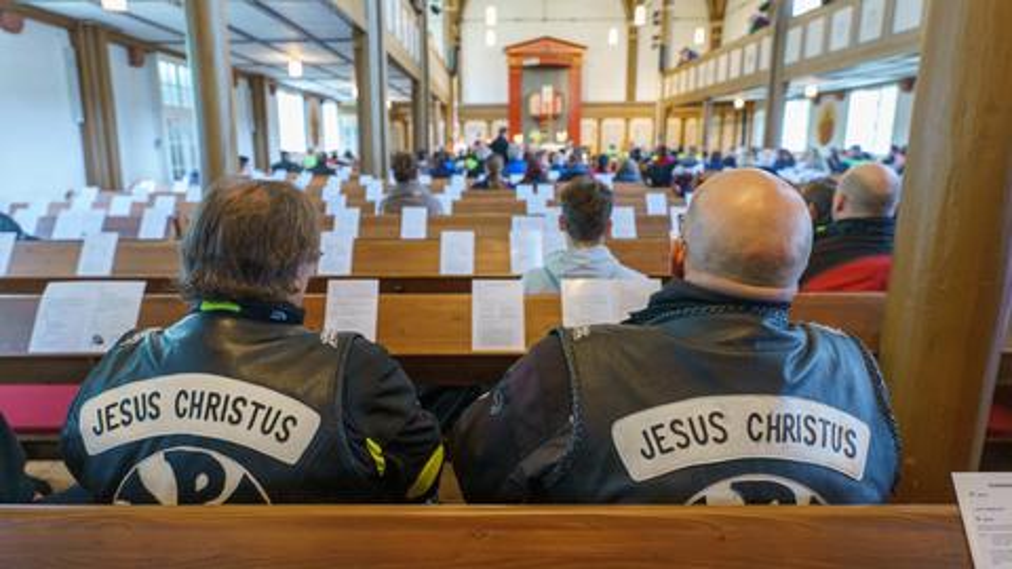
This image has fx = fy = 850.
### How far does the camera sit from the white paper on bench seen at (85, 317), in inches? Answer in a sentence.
In this image, the depth of the white paper on bench seen at (85, 317) is roughly 76.7 in.

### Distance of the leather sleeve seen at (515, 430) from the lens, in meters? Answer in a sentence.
From the lens, the leather sleeve seen at (515, 430) is about 1.190 m away.

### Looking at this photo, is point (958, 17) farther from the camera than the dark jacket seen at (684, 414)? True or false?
True

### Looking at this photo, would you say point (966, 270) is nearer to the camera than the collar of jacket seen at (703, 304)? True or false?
False

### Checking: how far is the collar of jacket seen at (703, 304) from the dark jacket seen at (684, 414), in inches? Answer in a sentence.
In the real scene, the collar of jacket seen at (703, 304) and the dark jacket seen at (684, 414) are separated by 6.4 in, point to point.

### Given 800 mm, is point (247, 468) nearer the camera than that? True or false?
False

